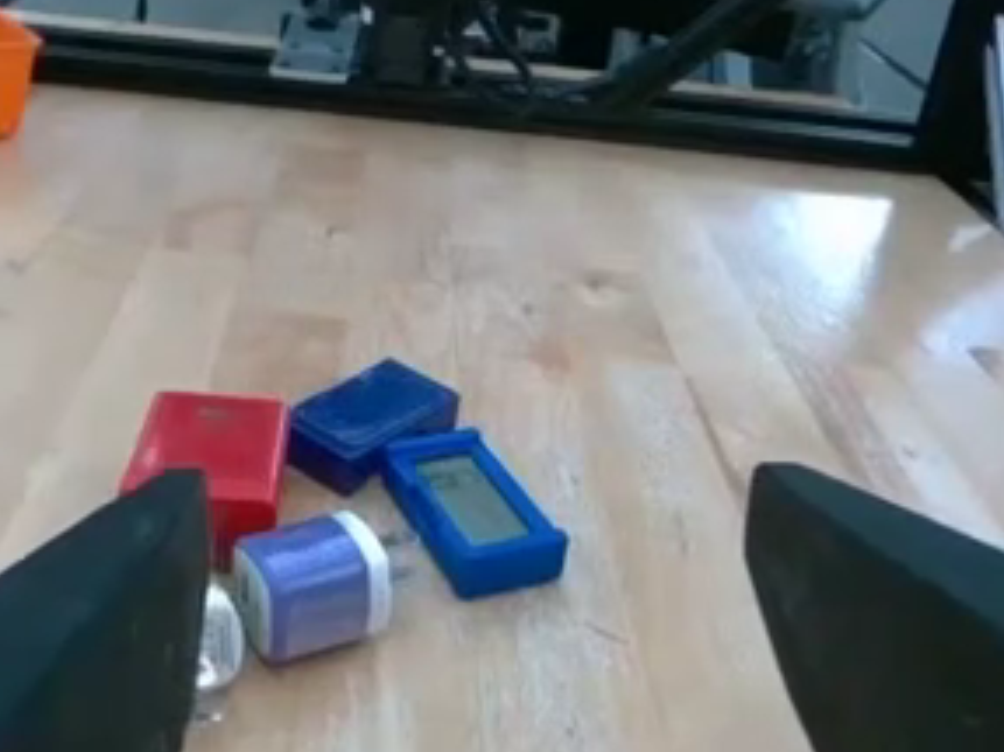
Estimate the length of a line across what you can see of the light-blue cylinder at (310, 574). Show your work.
True size ≈ 3.5 cm
Opposite edges: (295, 521), (331, 649)
Size in pixels = √((331 − 295)² + (649 − 521)²) = 133 px
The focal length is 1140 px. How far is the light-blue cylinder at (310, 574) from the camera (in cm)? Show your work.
Distance from the camera = focal length × true size / size in pixels = 1140 × 3.5 / 133 = 30.0 cm
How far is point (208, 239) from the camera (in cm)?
55.2
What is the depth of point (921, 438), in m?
0.446
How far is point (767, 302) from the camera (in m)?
0.547
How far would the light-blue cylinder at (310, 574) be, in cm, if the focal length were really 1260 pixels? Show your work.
Distance from the camera = focal length × true size / size in pixels = 1260 × 3.5 / 133 = 33.2 cm
